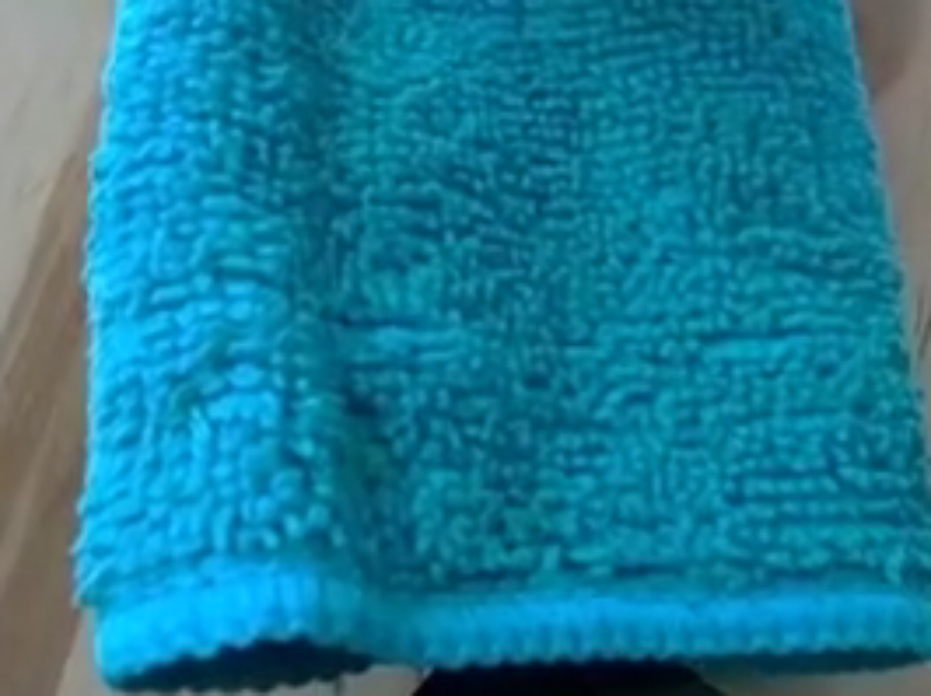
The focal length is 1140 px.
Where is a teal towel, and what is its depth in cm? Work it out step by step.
Location: (509, 428)
Opposite edges: (89, 251), (890, 251)
Span in the image = 890 − 89 = 801 px
True span ≈ 6.7 cm
Depth = focal length × true span ÷ span in the image = 1140 × 6.7 ÷ 801 = 9.5 cm
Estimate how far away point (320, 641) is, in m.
0.08
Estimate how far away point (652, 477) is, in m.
0.09
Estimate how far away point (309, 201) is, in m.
0.09
